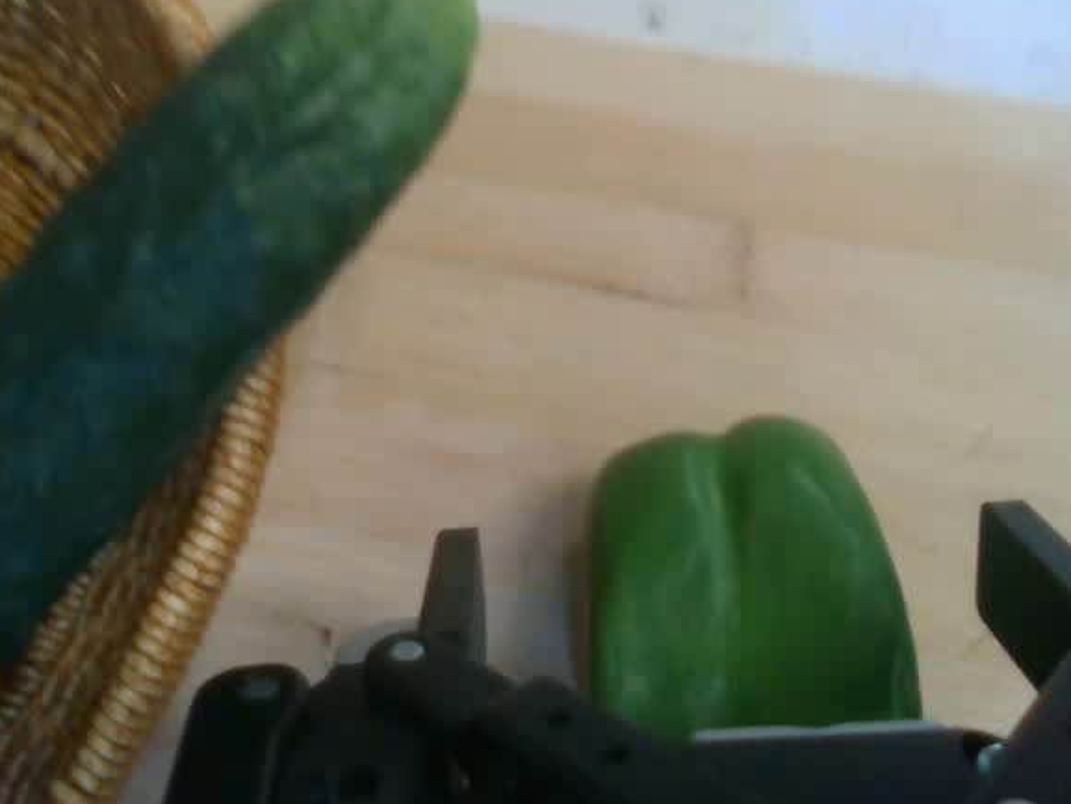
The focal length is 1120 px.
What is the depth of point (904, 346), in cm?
28.0
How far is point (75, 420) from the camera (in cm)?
16.9
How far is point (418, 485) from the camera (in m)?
0.271
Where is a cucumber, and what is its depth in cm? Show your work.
Location: (227, 207)
Endpoints: (47, 225), (238, 382)
Apparent size = sqrt((238 - 47)^2 + (382 - 225)^2) = 247 px
Physical size: about 3.7 cm
Distance = focal length * physical size / apparent size = 1120 * 3.7 / 247 = 16.8 cm
